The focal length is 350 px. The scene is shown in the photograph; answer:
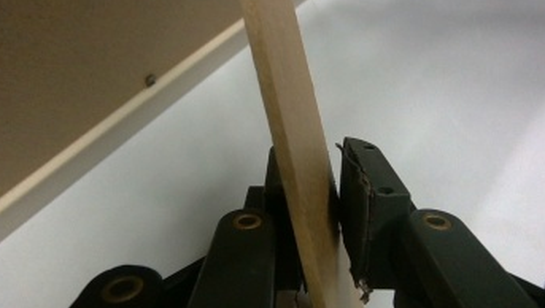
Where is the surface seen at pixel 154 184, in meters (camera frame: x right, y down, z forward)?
(-0.053, 0.014, 0.159)

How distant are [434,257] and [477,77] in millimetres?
159

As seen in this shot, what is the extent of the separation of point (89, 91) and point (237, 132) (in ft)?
0.216

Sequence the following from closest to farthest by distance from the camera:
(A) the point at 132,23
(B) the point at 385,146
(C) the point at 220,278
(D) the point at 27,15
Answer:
(C) the point at 220,278, (D) the point at 27,15, (A) the point at 132,23, (B) the point at 385,146

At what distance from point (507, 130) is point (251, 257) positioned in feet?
0.525

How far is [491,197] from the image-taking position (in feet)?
0.483

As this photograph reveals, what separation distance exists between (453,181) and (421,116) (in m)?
0.037

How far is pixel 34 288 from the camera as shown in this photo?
5.47 inches

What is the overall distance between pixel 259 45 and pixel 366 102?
0.127 meters

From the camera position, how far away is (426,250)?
2.49 inches

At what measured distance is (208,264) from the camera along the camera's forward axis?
0.063 meters

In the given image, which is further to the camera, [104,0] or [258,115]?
[258,115]

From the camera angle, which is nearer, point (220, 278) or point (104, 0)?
point (220, 278)

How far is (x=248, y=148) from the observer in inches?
6.55

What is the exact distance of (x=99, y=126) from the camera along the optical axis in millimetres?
153

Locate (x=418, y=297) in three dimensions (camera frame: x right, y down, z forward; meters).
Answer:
(0.029, 0.028, 0.066)

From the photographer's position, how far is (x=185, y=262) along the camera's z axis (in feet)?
0.461

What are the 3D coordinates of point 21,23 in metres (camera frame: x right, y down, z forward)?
(-0.071, -0.037, 0.100)

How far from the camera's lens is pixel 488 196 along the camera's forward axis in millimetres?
148

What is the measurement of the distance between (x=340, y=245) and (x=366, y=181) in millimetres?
20

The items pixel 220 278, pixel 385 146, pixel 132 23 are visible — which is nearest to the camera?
pixel 220 278

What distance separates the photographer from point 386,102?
0.580 feet

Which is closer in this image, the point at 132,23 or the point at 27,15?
the point at 27,15
